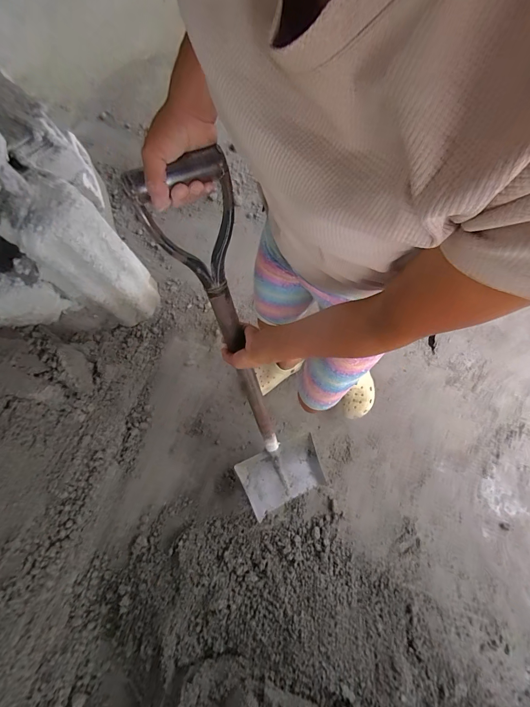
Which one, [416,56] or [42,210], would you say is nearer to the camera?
[416,56]

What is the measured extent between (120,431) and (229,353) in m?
0.75

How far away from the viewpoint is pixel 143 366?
1.16 meters

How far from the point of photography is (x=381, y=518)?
3.424 feet

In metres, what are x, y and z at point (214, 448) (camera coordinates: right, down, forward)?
(-0.180, 0.337, 1.109)

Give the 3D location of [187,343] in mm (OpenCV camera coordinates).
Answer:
(-300, -39, 1214)

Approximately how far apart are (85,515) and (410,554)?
3.423ft

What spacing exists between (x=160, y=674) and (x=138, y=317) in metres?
1.06

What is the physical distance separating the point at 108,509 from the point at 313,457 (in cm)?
71.1

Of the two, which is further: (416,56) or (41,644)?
(41,644)

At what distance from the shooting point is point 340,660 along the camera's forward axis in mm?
836

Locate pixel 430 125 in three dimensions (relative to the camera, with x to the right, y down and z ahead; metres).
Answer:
(0.062, -0.086, 0.117)

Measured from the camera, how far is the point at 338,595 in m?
0.93

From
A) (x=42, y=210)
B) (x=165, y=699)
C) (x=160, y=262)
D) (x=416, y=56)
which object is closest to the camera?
(x=416, y=56)

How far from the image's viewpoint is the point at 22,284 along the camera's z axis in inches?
32.15

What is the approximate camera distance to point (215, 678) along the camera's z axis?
829 millimetres

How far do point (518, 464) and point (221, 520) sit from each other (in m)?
1.03

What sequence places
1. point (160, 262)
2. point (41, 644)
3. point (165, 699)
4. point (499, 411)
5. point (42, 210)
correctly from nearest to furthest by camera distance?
point (42, 210) < point (165, 699) < point (41, 644) < point (499, 411) < point (160, 262)

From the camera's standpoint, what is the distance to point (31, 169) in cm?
86.6

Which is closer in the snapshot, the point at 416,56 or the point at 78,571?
the point at 416,56

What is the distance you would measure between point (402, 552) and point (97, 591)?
98.2cm

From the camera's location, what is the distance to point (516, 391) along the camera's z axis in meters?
1.16

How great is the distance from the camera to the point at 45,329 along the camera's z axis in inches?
40.19
